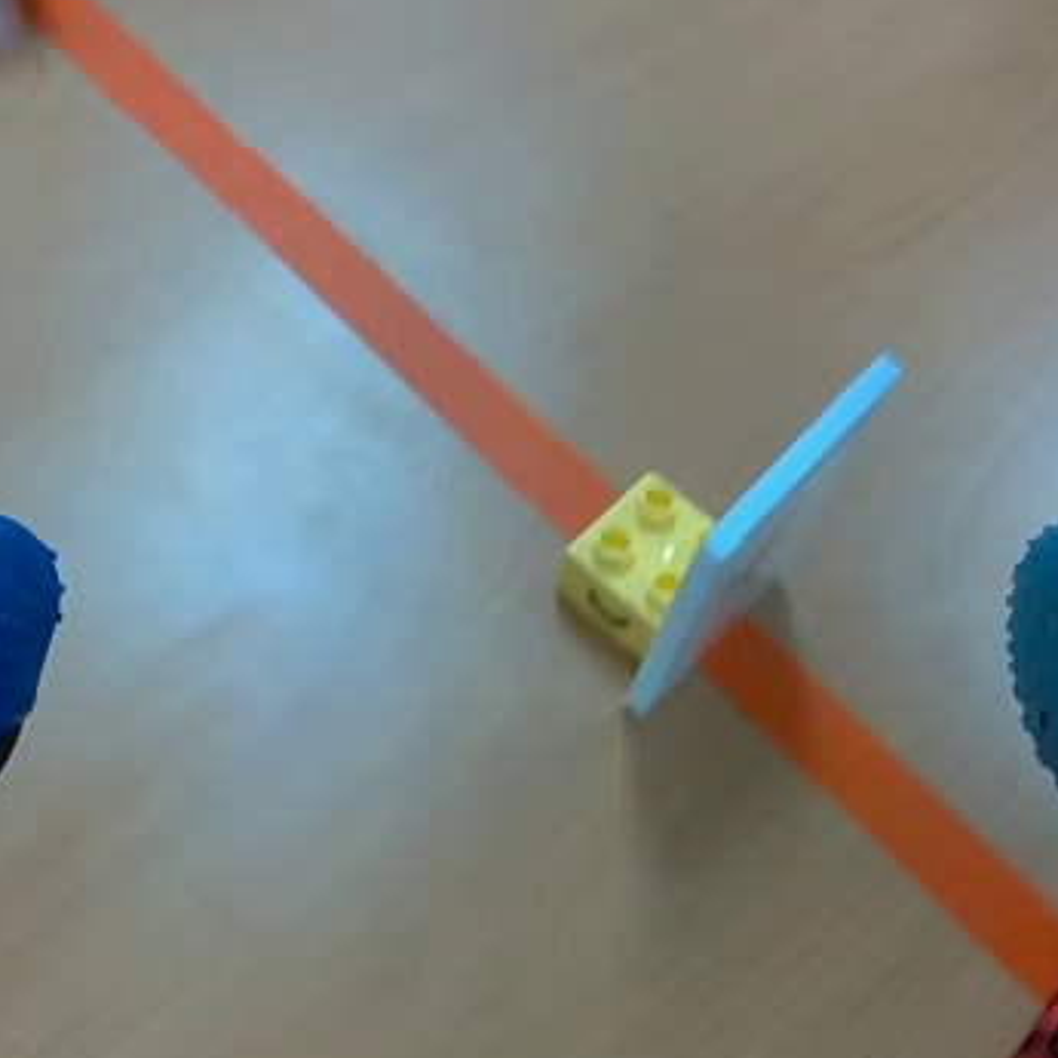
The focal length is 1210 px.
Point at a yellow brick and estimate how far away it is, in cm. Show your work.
Position in the image: (630, 559)
Edges: (590, 625), (676, 495)
Size in pixels = √((676 - 590)² + (625 - 495)²) = 156 px
Physical size ≈ 3.6 cm
Depth = focal length × physical size / size in pixels = 1210 × 3.6 / 156 = 27.9 cm
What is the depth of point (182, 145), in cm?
34.1
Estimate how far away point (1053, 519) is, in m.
0.311
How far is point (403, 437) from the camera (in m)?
0.305
